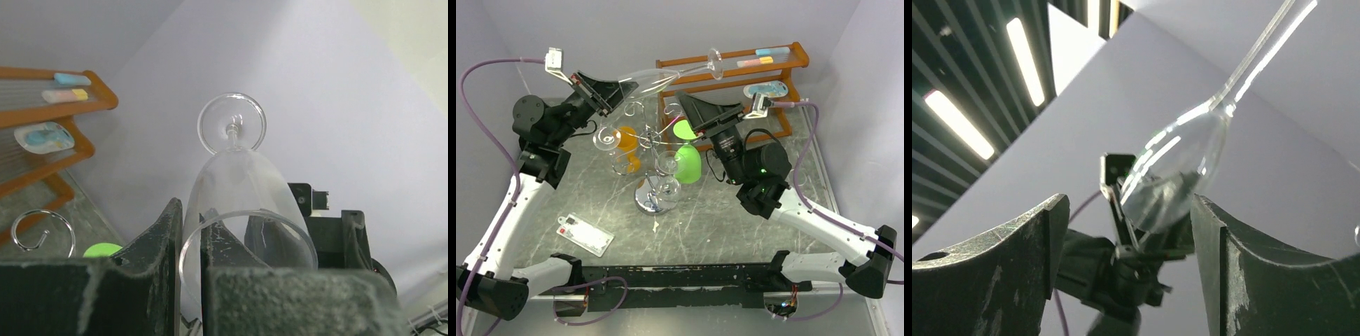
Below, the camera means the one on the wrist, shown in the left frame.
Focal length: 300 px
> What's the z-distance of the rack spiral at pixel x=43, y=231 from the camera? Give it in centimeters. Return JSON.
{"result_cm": 66.7}
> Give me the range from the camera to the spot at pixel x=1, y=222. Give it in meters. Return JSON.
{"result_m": 0.599}
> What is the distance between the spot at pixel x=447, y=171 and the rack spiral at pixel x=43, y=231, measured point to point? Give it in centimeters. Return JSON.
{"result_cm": 98.8}
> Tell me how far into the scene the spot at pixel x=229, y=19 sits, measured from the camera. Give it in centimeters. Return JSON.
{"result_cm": 80.1}
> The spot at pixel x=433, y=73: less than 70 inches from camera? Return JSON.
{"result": true}
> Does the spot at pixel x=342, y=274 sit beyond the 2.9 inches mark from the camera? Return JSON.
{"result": false}
